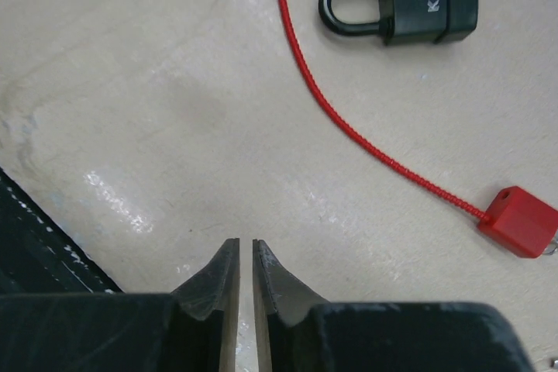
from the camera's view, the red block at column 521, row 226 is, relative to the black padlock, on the right.
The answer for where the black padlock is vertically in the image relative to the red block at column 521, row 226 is up.
